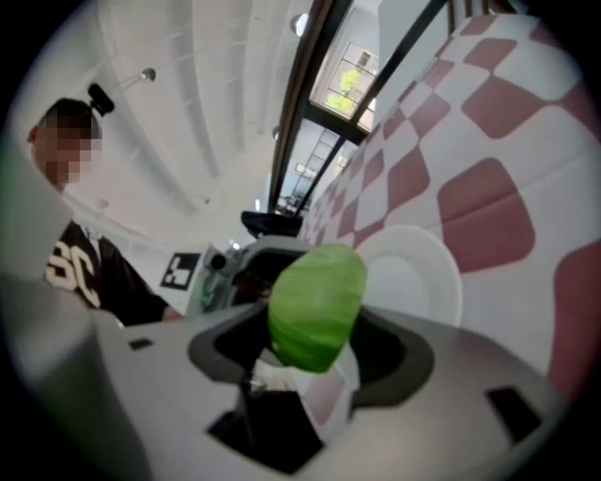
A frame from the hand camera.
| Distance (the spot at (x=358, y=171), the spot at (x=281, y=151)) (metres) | 0.43 |
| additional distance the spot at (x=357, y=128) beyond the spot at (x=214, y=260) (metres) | 0.27 |
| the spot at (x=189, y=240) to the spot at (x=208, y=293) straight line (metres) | 5.38 |
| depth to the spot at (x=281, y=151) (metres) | 0.60 |
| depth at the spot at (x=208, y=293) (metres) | 0.15 |
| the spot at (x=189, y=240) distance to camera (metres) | 4.03 |
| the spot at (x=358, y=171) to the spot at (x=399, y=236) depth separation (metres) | 0.21 |
